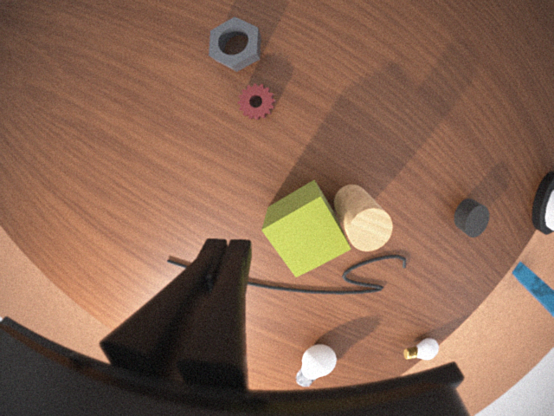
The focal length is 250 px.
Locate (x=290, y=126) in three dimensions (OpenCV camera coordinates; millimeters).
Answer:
(11, -68, 200)

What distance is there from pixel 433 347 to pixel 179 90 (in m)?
0.432

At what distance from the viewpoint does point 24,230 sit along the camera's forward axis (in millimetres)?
267

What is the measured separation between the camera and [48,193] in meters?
0.238

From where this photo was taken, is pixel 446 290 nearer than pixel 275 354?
Yes

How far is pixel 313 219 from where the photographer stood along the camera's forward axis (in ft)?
0.572

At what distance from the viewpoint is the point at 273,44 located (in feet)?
0.577

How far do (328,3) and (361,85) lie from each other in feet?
0.266

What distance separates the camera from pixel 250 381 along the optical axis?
331mm

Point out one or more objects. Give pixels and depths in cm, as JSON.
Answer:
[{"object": "cap", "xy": [471, 217], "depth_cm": 19.3}, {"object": "bulb", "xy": [316, 364], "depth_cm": 25.1}, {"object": "nut", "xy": [230, 32], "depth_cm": 16.3}, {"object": "block", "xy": [305, 230], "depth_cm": 17.7}, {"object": "cylinder", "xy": [363, 218], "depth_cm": 15.8}, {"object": "gear", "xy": [248, 100], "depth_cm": 18.2}]

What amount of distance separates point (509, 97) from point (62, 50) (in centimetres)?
52.1

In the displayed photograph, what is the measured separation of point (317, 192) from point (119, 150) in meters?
0.201

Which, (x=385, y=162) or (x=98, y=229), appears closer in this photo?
(x=385, y=162)

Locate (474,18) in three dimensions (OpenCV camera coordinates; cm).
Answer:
(20.6, -19.7, 14.1)

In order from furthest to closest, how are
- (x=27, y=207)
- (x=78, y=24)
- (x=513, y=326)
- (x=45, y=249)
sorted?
(x=513, y=326), (x=45, y=249), (x=27, y=207), (x=78, y=24)

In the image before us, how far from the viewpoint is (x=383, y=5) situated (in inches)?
6.05

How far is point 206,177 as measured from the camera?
0.219 metres

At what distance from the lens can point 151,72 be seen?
187 mm
